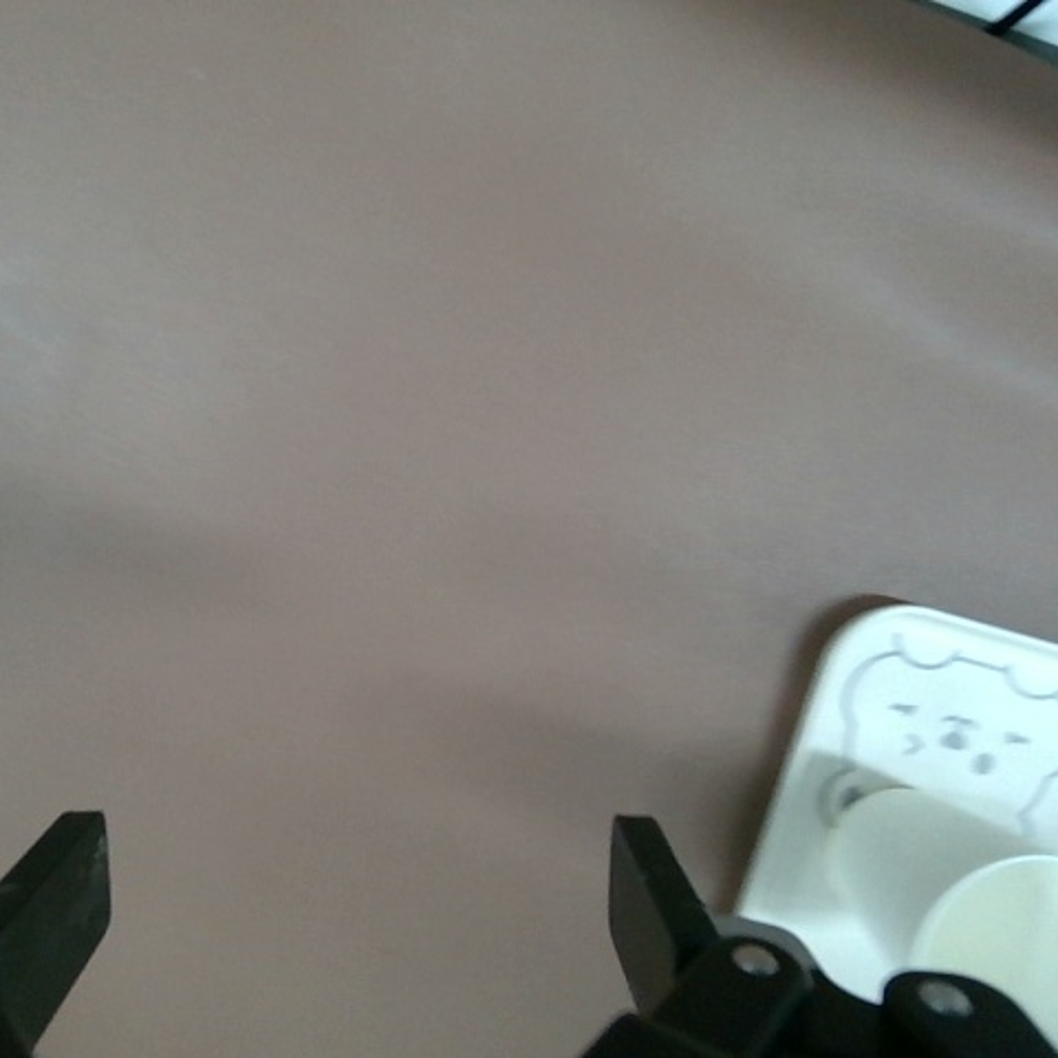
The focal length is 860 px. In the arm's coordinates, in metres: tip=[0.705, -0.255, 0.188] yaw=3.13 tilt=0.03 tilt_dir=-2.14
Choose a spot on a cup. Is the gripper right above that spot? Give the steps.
Cup: pixel (946, 887)
Spot straight below the gripper: (382, 657)
Error right in the image ≈ 0.192 m
Error up in the image ≈ -0.067 m
Image right, in the arm's axes = (cos(yaw), sin(yaw)) = (cos(3.13), sin(3.13)) = (-1.000, 0.012)
Image up, in the arm's axes = (-sin(yaw), cos(yaw)) = (-0.012, -1.000)
Move = error right * image right + error up * image up = 0.192 * (-1.000, 0.012) + (-0.067) * (-0.012, -1.000) = (-0.191, 0.069) m
Target = tip + move = (0.705, -0.255) + (-0.191, 0.069) = (0.514, -0.186) m
Distance to move = sqrt((-0.191)^2 + 0.069^2) = 0.203 m
Lined up (within 0.02 m)? 0.203 >= 0.02, so no
